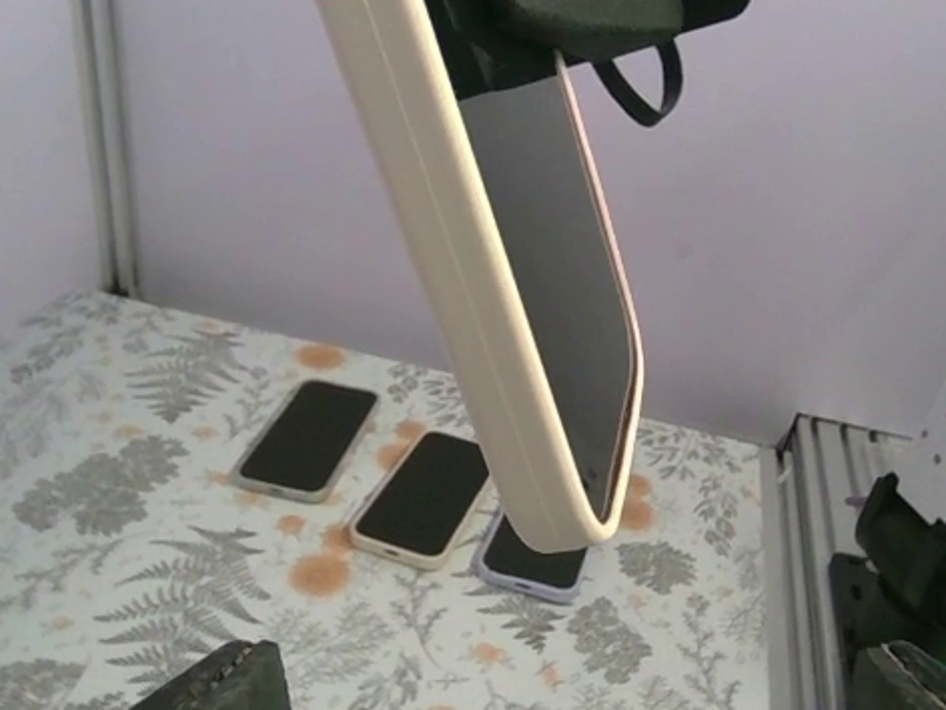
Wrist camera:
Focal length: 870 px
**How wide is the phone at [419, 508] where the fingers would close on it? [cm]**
7.3 centimetres.

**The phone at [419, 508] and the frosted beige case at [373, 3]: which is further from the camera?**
The phone.

